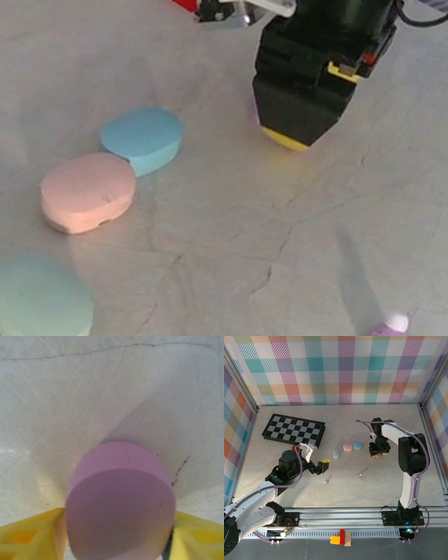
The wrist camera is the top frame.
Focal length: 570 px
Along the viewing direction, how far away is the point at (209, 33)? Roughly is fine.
52 centimetres
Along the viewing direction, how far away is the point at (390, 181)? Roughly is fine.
43 centimetres
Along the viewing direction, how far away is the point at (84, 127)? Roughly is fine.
40 centimetres
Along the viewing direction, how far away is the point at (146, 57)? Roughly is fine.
47 centimetres
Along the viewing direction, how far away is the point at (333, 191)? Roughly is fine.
41 centimetres
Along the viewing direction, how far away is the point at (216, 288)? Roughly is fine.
33 centimetres
